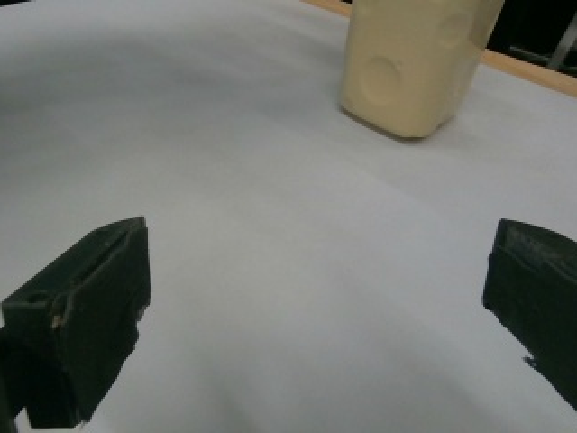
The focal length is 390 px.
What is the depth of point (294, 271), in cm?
20.9
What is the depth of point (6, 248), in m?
0.21
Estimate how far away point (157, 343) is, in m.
0.18
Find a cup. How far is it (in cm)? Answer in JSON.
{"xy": [415, 64], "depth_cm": 25.0}
